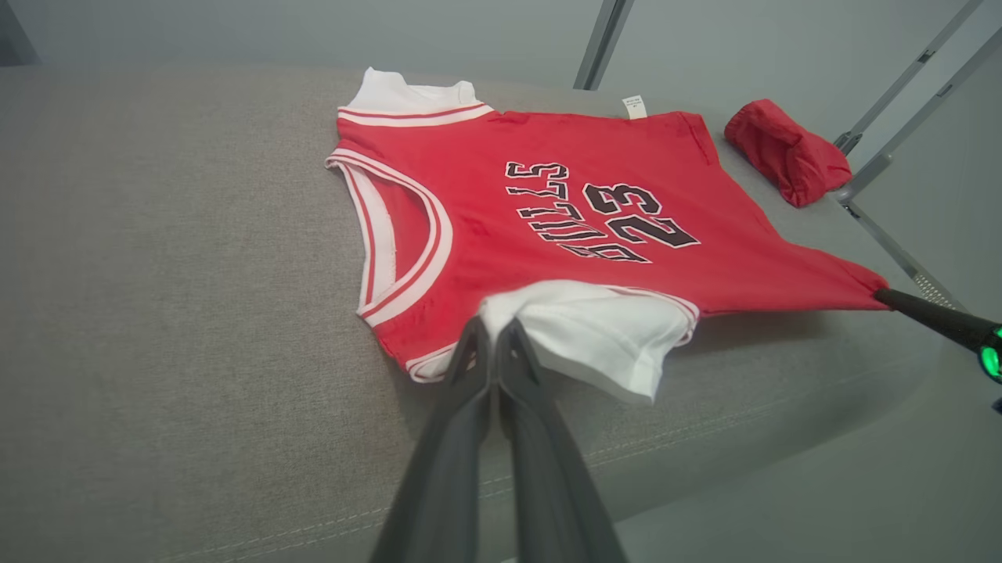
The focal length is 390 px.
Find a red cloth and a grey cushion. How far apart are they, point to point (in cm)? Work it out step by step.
Red cloth: at (791, 155), depth ≈ 46.3 cm
Grey cushion: at (214, 413), depth ≈ 20.1 cm
Difference across the image ≈ 56.0 cm
Depth difference = 46.3 − 20.1 = 26.2 cm
Straight-line distance = √(difference across the image² + depth difference²) = √(56.0² + 26.2²) = 61.8 cm
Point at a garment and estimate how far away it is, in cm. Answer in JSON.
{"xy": [565, 221], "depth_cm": 32.3}
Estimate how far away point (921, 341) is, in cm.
40.0
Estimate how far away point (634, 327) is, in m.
0.15
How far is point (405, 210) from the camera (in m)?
0.30
